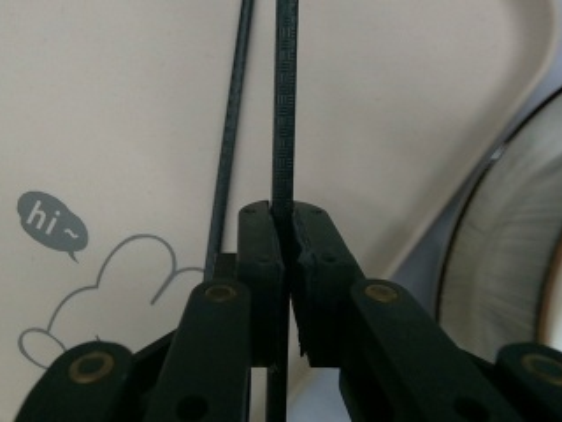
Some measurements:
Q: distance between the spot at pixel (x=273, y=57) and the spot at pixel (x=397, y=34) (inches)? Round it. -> 2 inches
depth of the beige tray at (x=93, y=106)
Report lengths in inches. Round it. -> 6 inches
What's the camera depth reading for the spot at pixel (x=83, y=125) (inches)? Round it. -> 6 inches
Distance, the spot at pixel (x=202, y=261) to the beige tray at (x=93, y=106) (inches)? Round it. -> 3 inches
